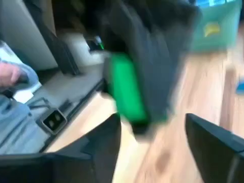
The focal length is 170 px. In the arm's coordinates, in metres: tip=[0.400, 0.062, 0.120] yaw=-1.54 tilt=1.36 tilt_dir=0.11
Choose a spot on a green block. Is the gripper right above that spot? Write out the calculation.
Green block: at (125, 94)
Going straight down, the gripper lands at: (155, 120)
Error right in the picture: about -0.009 m
Error up in the picture: about -0.008 m (as if seen from straight overhead; perspective puts the point's pixel above the landing spot)
Picture right, in the arm's axes = (cos(yaw), sin(yaw)) = (cos(-1.54), sin(-1.54)) = (0.031, -1.000)
Picture up, in the arm's axes = (-sin(yaw), cos(yaw)) = (1.000, 0.031)
Move = error right * picture right + error up * picture up = -0.009 * (0.031, -1.000) + (-0.008) * (1.000, 0.031) = (-0.008, 0.009) m
New position = tip + move = (0.400, 0.062) + (-0.008, 0.009) = (0.392, 0.071) m
Distance to move = sqrt((-0.008)^2 + 0.009^2) = 0.012 m
Lined up (within 0.02 m)? 0.012 < 0.02, so yes
